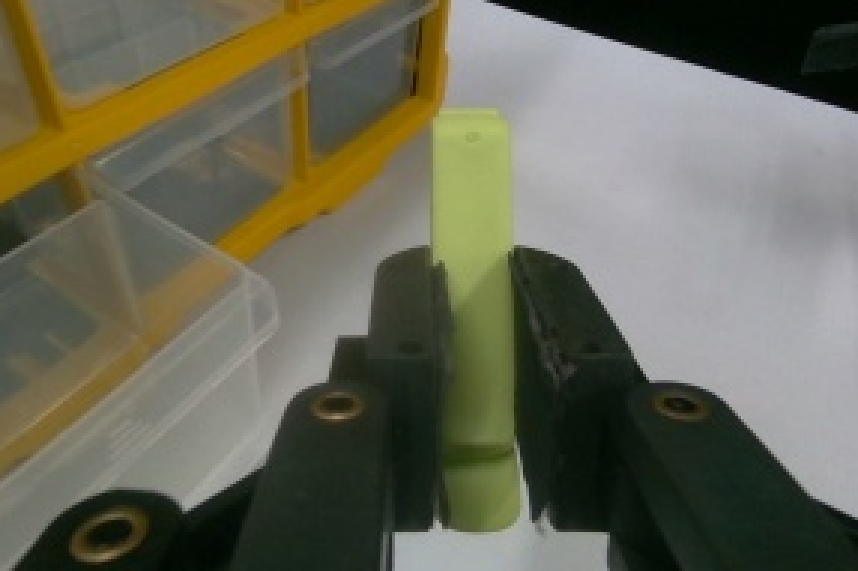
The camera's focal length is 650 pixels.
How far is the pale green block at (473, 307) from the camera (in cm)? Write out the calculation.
True span ≈ 5.8 cm
Edges: (470, 111), (478, 530)
Span in the image = √((478 - 470)² + (530 - 111)²) = 419 px
Depth = focal length · true span / span in the image = 650 · 5.8 / 419 = 9.0 cm
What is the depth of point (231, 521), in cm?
6.6
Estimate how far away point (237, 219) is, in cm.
32.4
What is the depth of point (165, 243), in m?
0.212
